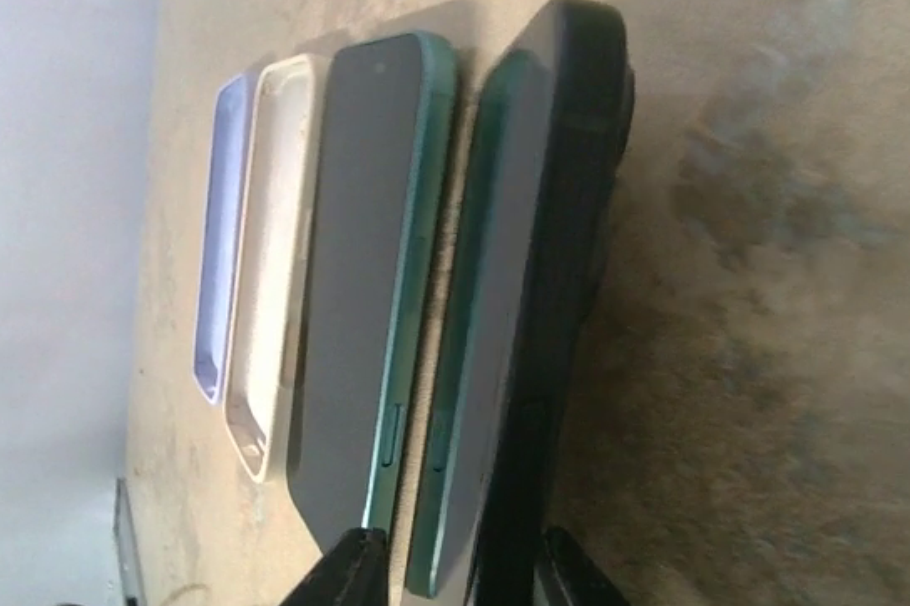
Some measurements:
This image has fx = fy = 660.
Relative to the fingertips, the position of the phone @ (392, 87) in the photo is higher.
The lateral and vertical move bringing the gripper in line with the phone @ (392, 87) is 0.7 inches to the left and 2.2 inches up.
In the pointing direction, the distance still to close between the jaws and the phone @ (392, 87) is 3.8 inches.
